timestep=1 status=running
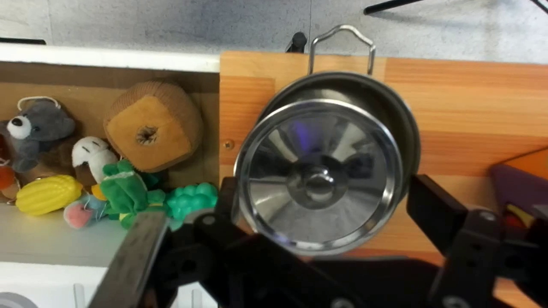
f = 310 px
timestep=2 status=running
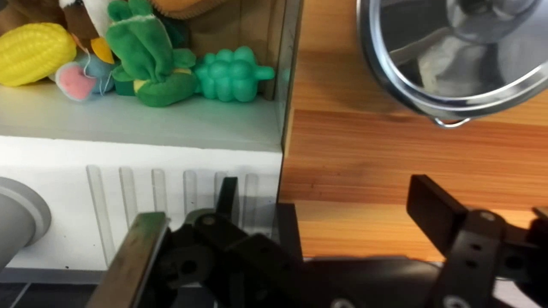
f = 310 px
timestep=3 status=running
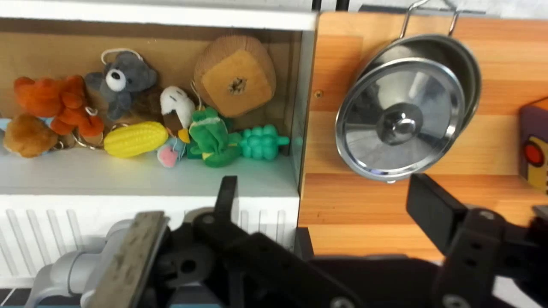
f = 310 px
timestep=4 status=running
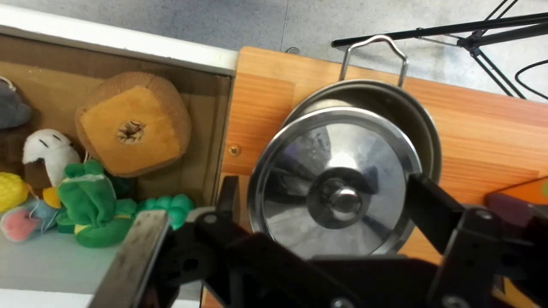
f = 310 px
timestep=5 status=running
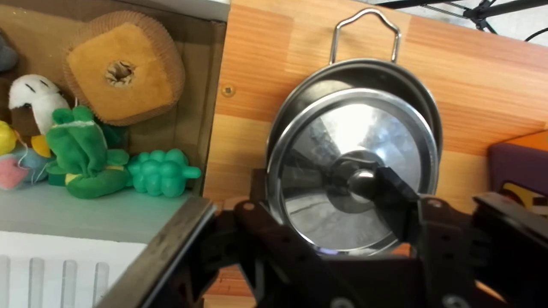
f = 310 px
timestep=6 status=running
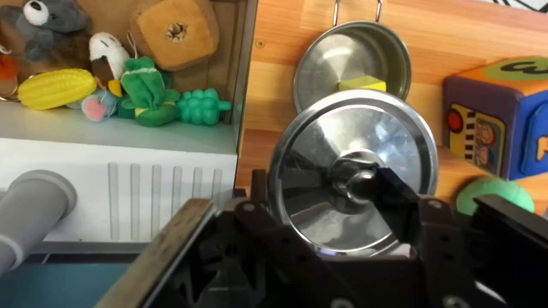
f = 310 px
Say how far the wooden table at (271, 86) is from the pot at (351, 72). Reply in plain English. It comes to 70 mm.
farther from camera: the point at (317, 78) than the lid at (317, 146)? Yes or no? yes
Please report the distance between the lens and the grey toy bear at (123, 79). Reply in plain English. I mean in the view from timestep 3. I'd say 297 mm.
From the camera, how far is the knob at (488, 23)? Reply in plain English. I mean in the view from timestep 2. The knob at (488, 23) sits about 129 mm away.
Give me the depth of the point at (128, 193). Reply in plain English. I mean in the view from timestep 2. The point at (128, 193) sits about 192 mm away.
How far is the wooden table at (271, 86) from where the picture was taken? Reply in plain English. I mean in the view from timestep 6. 274 mm.
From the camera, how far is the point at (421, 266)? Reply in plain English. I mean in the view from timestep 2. Its depth is about 92 mm.
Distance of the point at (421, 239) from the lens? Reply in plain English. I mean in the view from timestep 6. Roughly 95 mm from the viewpoint.
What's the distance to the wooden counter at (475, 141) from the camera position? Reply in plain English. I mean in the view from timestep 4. Roughly 219 mm from the viewpoint.
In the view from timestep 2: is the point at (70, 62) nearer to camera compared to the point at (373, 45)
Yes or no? no
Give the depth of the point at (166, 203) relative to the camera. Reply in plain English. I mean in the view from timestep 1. Estimated at 304 mm.
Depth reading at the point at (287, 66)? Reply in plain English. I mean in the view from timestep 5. 187 mm from the camera.
